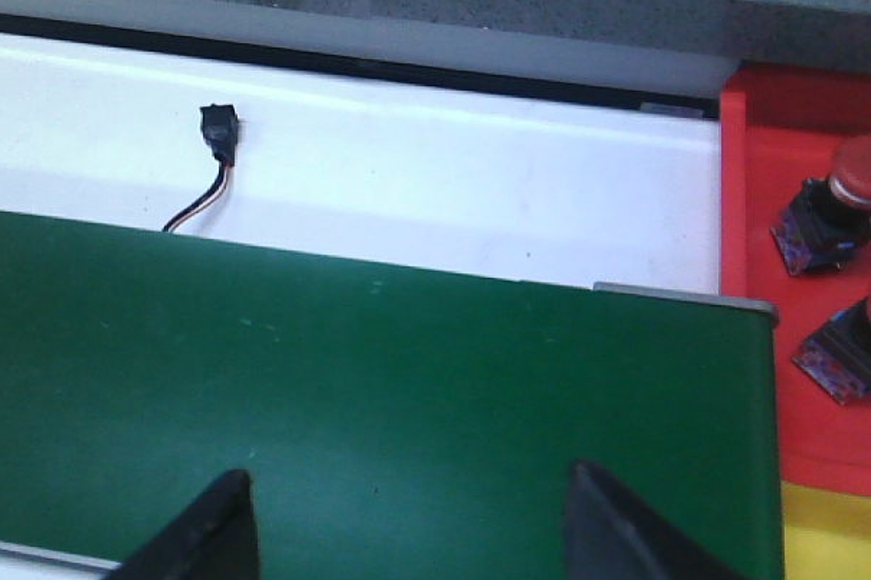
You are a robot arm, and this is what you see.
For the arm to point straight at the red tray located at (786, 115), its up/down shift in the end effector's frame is 3.9 cm up.
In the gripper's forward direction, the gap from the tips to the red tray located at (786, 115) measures 34.0 cm.
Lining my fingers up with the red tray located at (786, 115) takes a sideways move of 21.8 cm right.
